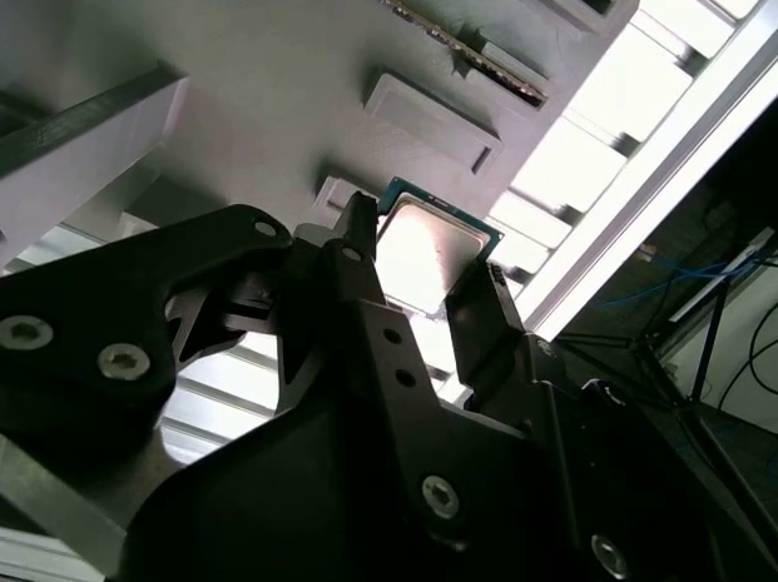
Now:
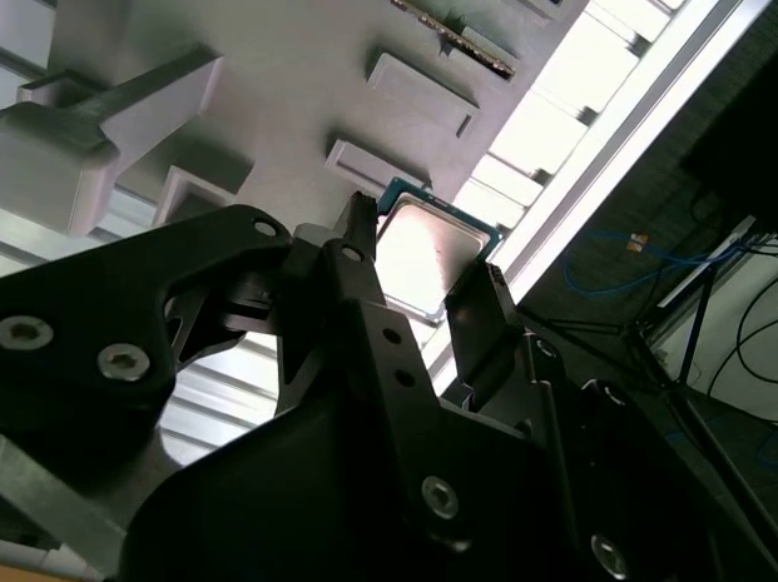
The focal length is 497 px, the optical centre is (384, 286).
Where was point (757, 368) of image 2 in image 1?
[769, 382]
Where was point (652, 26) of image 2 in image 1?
[711, 40]
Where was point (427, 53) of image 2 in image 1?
[438, 73]
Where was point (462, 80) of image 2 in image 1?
[479, 105]
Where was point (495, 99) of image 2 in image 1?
[519, 128]
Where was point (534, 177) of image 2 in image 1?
[560, 214]
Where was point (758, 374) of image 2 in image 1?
[771, 388]
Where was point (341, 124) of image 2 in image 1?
[333, 157]
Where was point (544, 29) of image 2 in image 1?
[581, 44]
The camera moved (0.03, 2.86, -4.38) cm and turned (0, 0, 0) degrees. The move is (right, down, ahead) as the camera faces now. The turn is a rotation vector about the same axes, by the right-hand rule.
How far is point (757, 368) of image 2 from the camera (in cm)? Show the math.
In image 1: (769, 382)
Lens distortion: small
With the camera's turn undone = (769, 382) rotated by (0, 0, 0) degrees = (769, 382)
Disparity in y = 382 - 368 = 14 px
Pixels from centre = 382 - 286 = 96 px
Depth = (focal length * move down - pixels from centre * move ahead) / disparity = (497 * 2.86 - 96 * (-4.38)) / 14 = (1421.42 - (-420.48)) / 14 = 1841.9 / 14 = 131.6 cm
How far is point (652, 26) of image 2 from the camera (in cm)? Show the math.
In image 1: (711, 40)
Lens distortion: small
With the camera's turn undone = (711, 40) rotated by (0, 0, 0) degrees = (711, 40)
Disparity in x = 711 - 652 = 59 px
Pixels from centre = 711 - 384 = 327 px
Depth = (focal length * move right - pixels from centre * move ahead) / disparity = (497 * 0.03 - 327 * (-4.38)) / 59 = (14.91 - (-1432.26)) / 59 = 1447.17 / 59 = 24.5 cm
